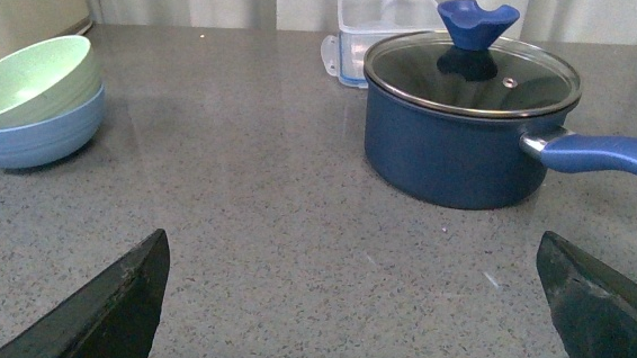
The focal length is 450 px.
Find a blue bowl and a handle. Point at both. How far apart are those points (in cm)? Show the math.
Blue bowl: at (35, 144), depth ≈ 35.6 cm
Handle: at (473, 26), depth ≈ 32.6 cm
Offset in the image plane ≈ 34.9 cm
Depth offset = 35.6 - 32.6 = 3.0 cm
Distance = √(offset in the image plane² + depth offset²) = √(34.9² + 3.0²) = 35.0 cm
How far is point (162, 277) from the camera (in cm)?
9.6
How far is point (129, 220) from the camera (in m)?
0.335
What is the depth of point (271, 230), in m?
0.324
